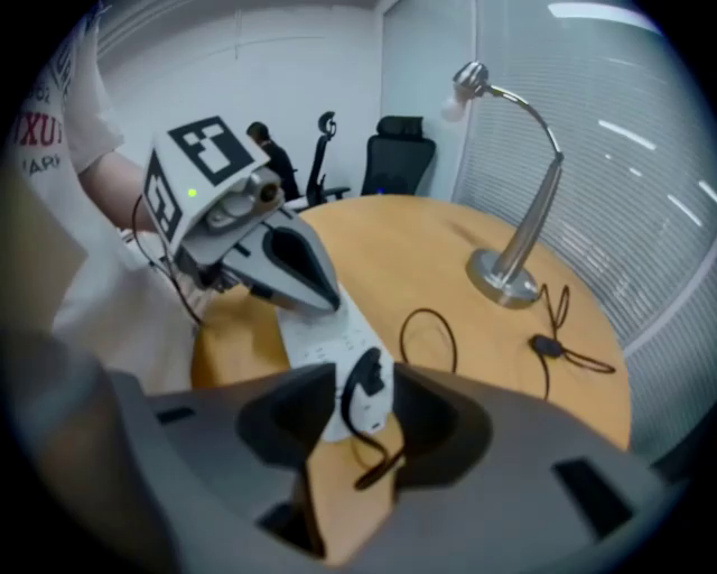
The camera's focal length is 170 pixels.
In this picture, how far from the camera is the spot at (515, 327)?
21.3 centimetres

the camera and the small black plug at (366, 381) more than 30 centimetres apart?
no

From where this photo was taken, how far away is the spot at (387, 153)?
102.3 centimetres

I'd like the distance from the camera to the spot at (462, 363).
17.6 centimetres

